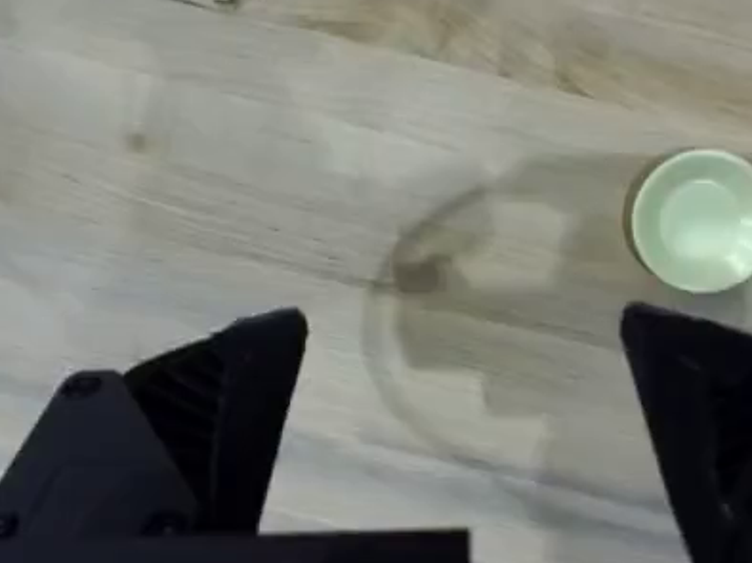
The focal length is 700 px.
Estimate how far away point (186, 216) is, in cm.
40.7
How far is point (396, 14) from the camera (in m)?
0.393
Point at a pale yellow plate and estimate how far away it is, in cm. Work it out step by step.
Pixel: (703, 220)
Opposite edges: (701, 149), (701, 292)
Size in the image = 292 - 149 = 143 px
Real size: about 7.9 cm
Depth = focal length * real size / size in the image = 700 * 7.9 / 143 = 38.7 cm
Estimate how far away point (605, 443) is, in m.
0.412
